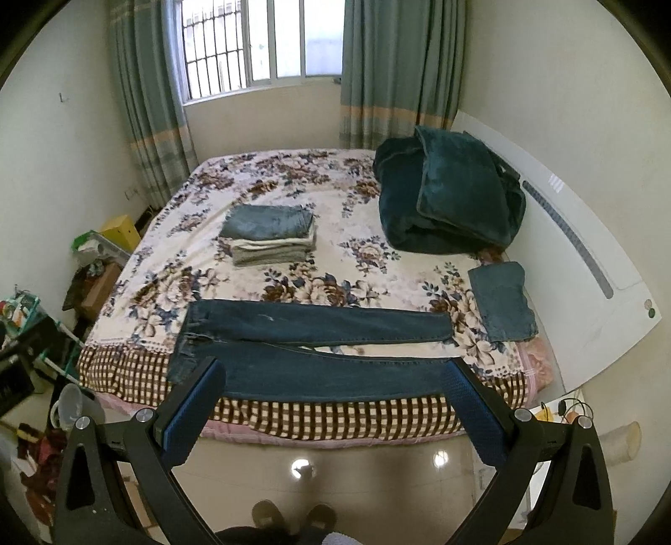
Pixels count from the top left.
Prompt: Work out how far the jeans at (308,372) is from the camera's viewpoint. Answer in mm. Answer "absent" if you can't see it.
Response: 699mm

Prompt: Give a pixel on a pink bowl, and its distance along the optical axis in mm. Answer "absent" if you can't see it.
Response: absent

